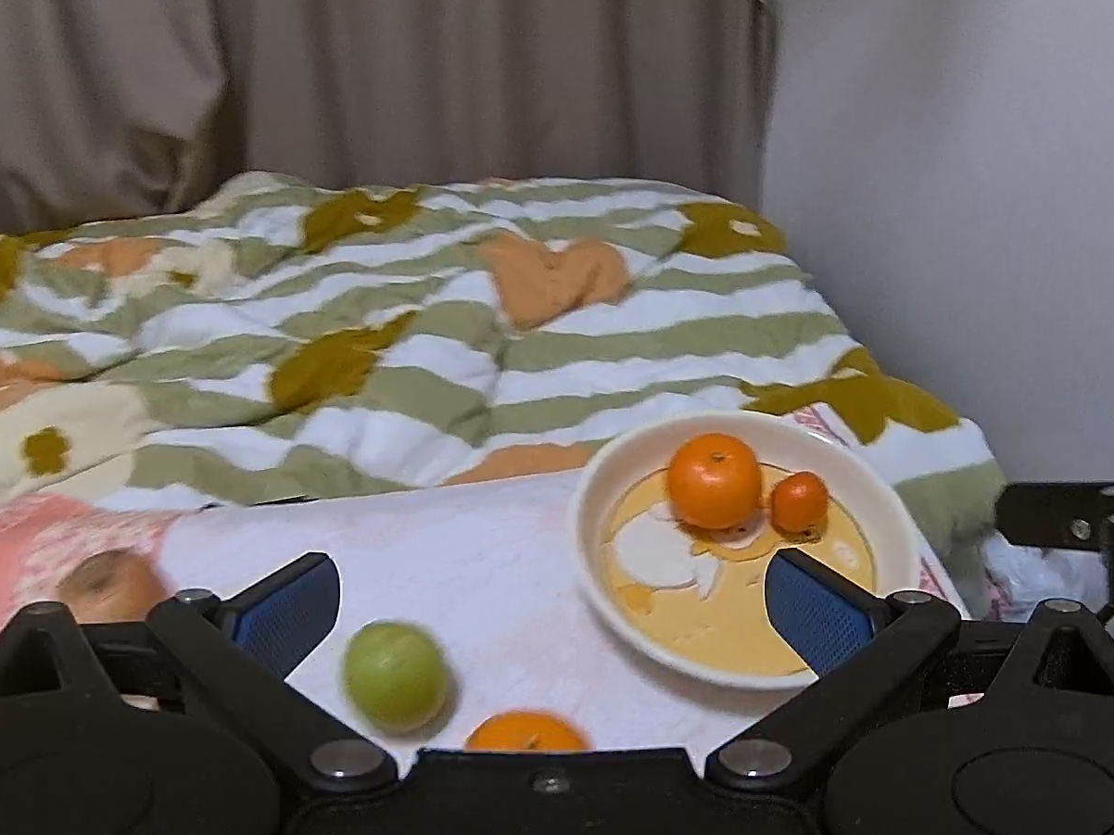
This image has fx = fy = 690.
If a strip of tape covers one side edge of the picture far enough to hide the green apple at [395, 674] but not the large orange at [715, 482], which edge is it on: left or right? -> left
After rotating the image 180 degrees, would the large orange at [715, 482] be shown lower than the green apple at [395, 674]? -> yes
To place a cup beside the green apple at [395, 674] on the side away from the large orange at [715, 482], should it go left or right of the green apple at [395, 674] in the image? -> left
